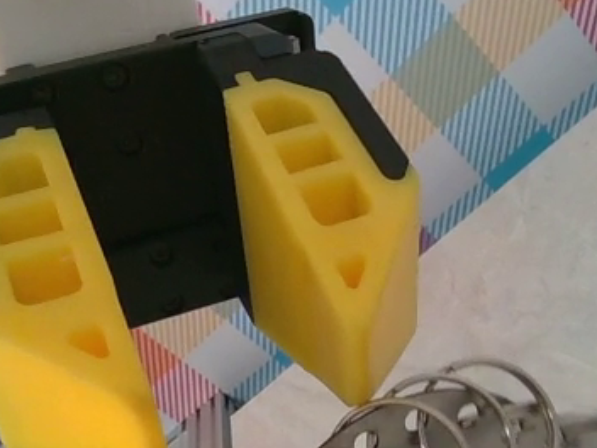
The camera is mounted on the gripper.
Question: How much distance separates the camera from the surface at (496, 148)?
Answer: The surface at (496, 148) sits about 82.1 cm away.

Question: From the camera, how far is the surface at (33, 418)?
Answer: 9.6 cm from the camera.

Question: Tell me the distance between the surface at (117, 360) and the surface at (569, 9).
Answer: Just about 78.5 cm.

